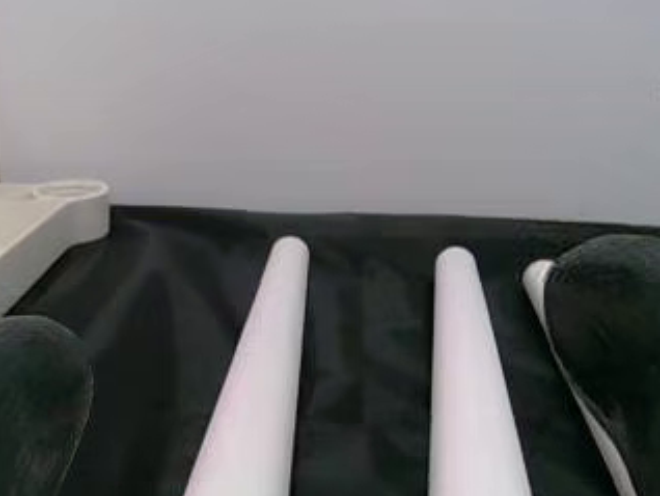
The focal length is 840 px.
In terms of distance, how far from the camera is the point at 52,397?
0.272 ft

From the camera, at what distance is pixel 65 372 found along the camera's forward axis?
0.284 feet

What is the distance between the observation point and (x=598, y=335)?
9.1 centimetres

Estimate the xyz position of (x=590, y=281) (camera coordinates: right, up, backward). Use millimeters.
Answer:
(28, -4, -96)

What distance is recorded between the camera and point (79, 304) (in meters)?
0.462

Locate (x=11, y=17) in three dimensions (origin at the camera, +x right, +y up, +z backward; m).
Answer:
(-0.254, 0.184, -0.647)

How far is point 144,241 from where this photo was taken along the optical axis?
600 mm

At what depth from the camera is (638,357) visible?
0.274 ft

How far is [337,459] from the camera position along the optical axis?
1.063 feet

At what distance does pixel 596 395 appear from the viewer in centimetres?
9.2

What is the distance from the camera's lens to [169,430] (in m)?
0.343

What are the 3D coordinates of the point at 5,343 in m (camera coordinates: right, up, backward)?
(-0.033, -0.010, -0.082)
